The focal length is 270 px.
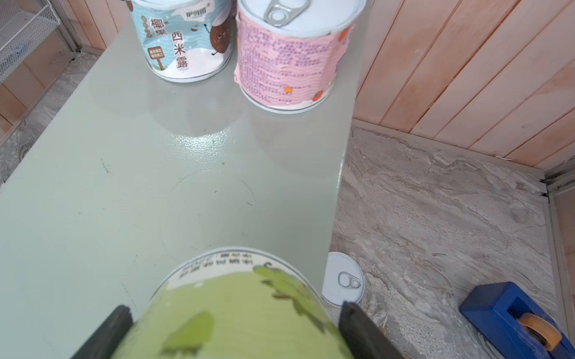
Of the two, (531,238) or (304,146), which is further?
(531,238)

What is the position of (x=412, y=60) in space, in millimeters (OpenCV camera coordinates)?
(221, -207, 551)

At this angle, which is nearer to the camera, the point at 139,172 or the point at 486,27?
the point at 139,172

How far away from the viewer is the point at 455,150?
664 millimetres

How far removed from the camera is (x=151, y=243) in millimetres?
147

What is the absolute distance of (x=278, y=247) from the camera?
159mm

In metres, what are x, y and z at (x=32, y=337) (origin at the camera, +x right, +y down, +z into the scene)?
(-0.131, 0.078, 0.118)

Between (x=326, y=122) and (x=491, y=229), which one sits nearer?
(x=326, y=122)

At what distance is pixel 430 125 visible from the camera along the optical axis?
2.182 ft

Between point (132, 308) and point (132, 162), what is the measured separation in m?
0.085

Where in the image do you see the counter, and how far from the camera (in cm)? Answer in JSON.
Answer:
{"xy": [111, 188], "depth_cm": 15.6}

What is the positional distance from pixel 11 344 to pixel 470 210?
26.91 inches

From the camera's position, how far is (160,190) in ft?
0.528

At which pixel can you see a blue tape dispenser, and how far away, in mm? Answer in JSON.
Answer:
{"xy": [532, 343], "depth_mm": 454}

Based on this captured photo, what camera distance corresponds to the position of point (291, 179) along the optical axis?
0.179 m

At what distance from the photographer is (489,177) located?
0.647 m

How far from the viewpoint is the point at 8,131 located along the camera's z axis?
0.559 meters

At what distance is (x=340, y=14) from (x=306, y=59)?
0.029m

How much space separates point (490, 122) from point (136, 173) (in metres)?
0.683

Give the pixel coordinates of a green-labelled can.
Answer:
[229, 339]
